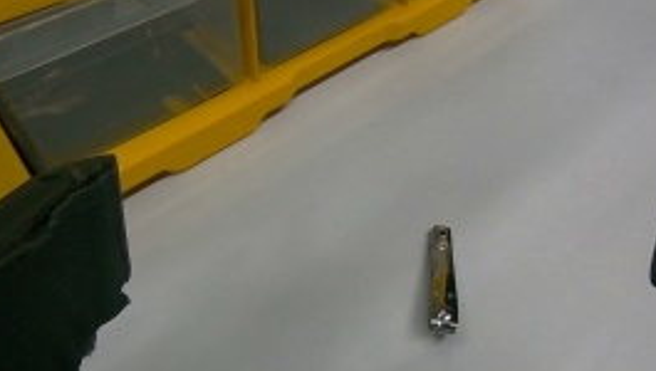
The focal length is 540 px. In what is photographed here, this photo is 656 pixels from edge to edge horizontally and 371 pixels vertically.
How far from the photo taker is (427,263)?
0.255 m

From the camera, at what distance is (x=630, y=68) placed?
1.160 feet

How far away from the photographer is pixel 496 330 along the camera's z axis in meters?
0.235

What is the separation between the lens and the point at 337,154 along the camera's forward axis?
0.296 meters

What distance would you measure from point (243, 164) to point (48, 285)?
0.725 ft

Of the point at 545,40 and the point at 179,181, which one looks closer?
the point at 179,181

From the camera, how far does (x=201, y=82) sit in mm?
272

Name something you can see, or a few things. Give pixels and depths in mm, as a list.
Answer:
- clipper (441,278): 240 mm

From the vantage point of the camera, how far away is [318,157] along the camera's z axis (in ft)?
0.968

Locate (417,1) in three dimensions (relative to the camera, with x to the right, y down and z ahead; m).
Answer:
(0.059, -0.122, 0.349)

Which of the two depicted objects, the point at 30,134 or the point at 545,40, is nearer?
the point at 30,134

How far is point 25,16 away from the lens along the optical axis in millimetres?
191

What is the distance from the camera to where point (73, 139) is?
0.242 m

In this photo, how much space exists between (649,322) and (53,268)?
0.827 ft

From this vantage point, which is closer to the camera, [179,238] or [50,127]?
[50,127]

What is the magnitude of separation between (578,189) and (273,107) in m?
0.172

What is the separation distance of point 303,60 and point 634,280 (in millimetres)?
205

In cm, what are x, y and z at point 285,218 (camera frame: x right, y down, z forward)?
(-2.1, 1.6, 26.9)
